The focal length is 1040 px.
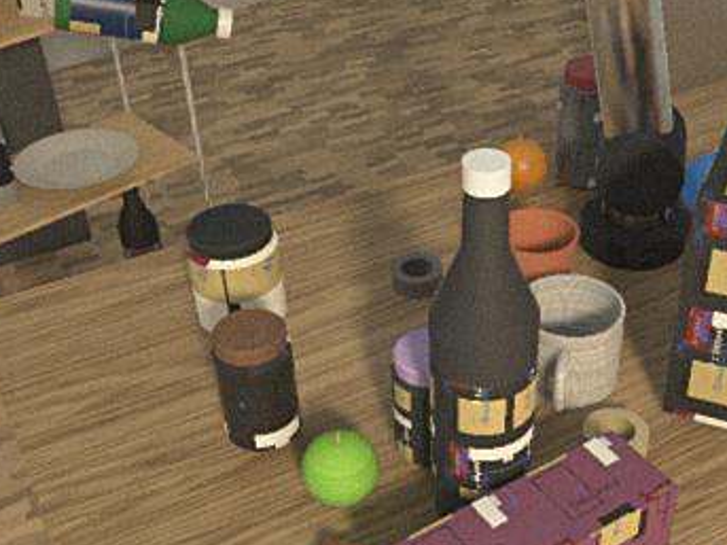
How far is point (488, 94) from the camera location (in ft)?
9.398

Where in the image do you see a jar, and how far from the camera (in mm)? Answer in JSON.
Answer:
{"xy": [234, 261], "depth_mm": 937}

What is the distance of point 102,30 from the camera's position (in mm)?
1065

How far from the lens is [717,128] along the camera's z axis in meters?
1.274

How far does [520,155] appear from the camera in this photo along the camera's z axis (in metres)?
1.139

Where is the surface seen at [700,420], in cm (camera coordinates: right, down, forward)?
(28.5, 12.5, 85.8)

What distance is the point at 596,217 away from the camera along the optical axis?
1.061 metres

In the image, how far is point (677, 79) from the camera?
2.761 metres

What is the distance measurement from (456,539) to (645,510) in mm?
134

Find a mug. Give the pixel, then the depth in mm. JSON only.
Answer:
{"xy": [577, 357], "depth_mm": 850}

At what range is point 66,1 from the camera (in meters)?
1.040

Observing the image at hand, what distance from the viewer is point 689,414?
859mm

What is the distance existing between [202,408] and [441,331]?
1.019 ft

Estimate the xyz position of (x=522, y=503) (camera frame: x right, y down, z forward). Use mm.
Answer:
(111, 161, 712)
